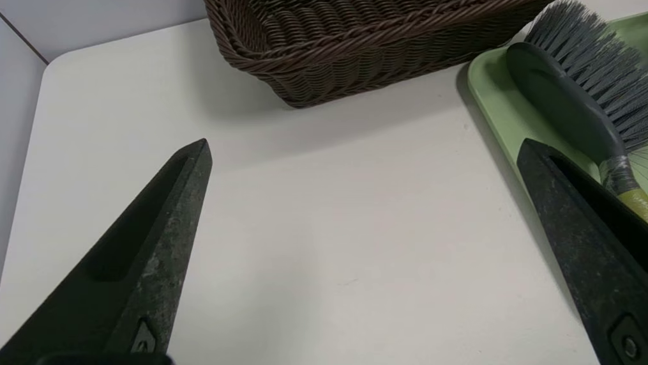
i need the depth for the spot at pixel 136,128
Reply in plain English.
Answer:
From the viewpoint of this photo, the spot at pixel 136,128 is 40.6 cm away.
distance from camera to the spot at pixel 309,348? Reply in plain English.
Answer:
The camera's distance to the spot at pixel 309,348 comes out to 29.0 cm.
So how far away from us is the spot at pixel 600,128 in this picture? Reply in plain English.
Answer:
The spot at pixel 600,128 has a depth from the camera of 29.3 cm.
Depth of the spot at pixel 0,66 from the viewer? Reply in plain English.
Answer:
The spot at pixel 0,66 is at a depth of 40.1 cm.
